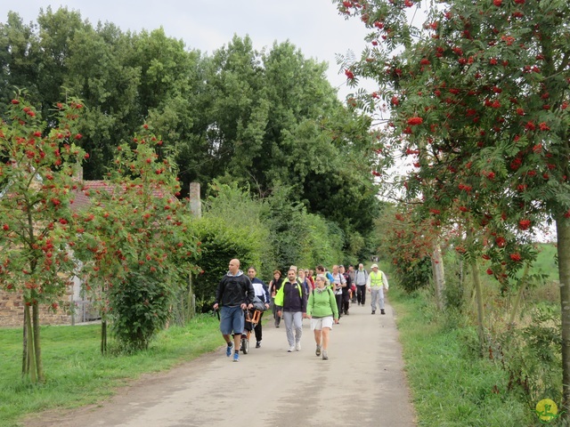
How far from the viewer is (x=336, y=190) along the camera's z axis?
43.3 metres

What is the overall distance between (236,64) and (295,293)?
29.5 metres

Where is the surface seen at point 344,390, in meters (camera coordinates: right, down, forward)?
(0.86, 2.57, 9.80)

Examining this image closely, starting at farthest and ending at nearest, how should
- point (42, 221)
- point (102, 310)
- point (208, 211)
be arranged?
point (208, 211), point (102, 310), point (42, 221)

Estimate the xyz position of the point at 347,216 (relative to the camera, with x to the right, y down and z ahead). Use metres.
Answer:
(4.31, 0.21, 46.41)

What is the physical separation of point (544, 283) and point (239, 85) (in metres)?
35.3

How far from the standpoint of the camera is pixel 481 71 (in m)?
6.44

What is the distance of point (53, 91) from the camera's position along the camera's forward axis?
3844 centimetres

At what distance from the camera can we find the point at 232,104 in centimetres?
4038

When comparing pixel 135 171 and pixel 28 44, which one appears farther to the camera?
pixel 28 44

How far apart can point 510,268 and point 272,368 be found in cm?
638

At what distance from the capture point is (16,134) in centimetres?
960

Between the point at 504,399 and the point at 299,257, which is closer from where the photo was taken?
the point at 504,399

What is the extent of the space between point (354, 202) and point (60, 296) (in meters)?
35.2

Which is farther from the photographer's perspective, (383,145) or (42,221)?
(42,221)

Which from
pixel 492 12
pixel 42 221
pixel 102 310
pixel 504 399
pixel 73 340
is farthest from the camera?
pixel 73 340

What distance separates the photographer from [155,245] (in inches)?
513

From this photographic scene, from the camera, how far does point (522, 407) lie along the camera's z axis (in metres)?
7.36

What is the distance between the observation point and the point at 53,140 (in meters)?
9.76

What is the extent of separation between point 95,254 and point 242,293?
12.3 ft

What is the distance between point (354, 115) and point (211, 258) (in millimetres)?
16218

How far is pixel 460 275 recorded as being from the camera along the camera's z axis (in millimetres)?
17047

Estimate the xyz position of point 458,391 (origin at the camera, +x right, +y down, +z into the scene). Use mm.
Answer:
(2243, 2312, 8750)
